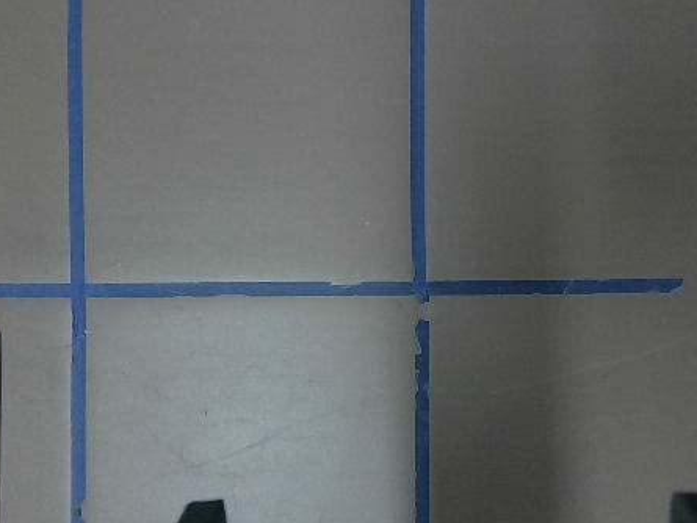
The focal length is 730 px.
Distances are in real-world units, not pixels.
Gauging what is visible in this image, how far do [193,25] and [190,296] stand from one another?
0.190m

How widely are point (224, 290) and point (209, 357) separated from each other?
0.049m

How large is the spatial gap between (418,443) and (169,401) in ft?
0.582

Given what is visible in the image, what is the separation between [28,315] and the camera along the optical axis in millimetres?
521

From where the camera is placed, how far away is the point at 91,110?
1.699ft

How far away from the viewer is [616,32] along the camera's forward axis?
1.650 feet

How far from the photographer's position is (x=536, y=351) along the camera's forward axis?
1.666 ft

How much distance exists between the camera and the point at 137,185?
0.517 m

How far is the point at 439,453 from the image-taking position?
0.511 metres

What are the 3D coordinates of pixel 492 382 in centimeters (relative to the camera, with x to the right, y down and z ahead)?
(10.2, 8.6, 50.9)

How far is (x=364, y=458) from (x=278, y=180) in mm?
204

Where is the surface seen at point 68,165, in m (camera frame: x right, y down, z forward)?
(-0.196, -0.068, 0.519)

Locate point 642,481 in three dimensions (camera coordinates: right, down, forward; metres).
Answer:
(0.209, 0.156, 0.506)

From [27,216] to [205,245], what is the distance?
0.126m

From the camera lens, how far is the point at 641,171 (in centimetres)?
50.3

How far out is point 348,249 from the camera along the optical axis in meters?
0.512

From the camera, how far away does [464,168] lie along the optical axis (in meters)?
0.508

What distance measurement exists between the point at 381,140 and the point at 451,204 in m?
0.067
